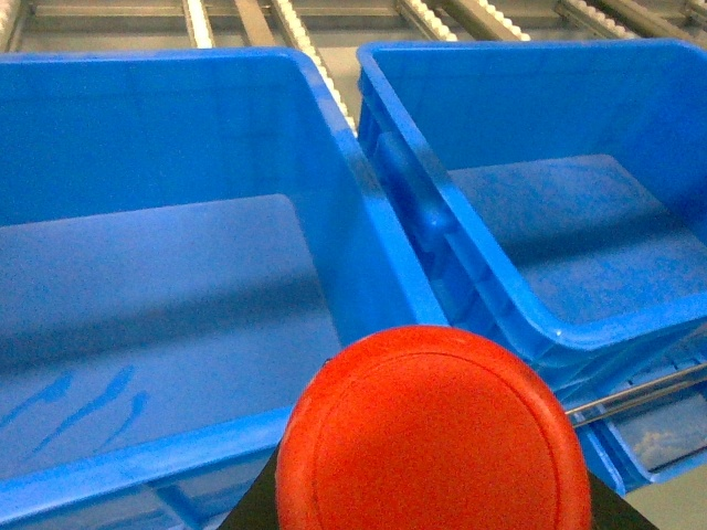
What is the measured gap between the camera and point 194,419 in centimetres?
33.8

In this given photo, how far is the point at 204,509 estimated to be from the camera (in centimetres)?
23.5

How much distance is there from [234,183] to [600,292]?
15.82 inches

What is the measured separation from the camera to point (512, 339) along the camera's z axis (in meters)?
0.249

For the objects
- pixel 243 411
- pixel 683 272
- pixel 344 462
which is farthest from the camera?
pixel 683 272

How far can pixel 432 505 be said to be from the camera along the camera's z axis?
0.061 metres

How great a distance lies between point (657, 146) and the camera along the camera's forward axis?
0.569m

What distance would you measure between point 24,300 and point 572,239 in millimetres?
554

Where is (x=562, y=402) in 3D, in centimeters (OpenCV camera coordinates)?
(15.8, 10.1, 35.1)

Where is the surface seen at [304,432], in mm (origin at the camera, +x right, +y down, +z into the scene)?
(-8, 23, 65)

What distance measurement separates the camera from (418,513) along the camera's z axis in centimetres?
6.0

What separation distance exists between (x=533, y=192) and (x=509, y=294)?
0.363 meters

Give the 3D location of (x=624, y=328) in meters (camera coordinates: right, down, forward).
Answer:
(0.139, 0.028, 0.236)

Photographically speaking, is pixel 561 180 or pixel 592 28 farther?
pixel 592 28

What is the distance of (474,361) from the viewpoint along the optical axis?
0.068 metres

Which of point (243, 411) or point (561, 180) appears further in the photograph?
point (561, 180)

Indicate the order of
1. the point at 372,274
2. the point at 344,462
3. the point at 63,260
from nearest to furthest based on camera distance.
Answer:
1. the point at 344,462
2. the point at 372,274
3. the point at 63,260

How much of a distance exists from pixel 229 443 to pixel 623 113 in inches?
24.63

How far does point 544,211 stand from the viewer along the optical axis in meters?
0.542

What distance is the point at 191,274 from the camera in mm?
413

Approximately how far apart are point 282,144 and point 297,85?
0.070 m

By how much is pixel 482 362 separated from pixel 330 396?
23 mm
